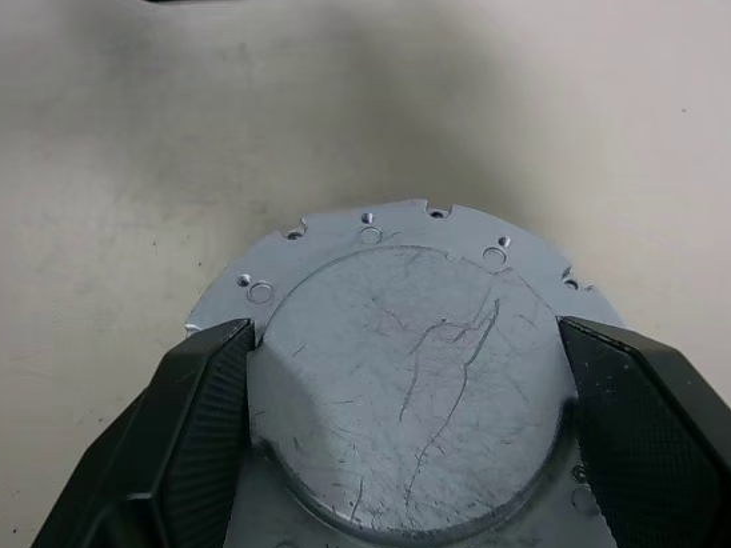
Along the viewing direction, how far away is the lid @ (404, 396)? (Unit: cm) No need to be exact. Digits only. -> 9
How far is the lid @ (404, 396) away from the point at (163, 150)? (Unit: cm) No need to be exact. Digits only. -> 11
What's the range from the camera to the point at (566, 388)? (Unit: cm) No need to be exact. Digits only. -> 9
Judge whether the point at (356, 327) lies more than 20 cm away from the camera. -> No
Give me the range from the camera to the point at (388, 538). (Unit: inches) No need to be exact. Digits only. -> 3
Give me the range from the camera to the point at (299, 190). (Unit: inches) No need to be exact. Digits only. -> 6
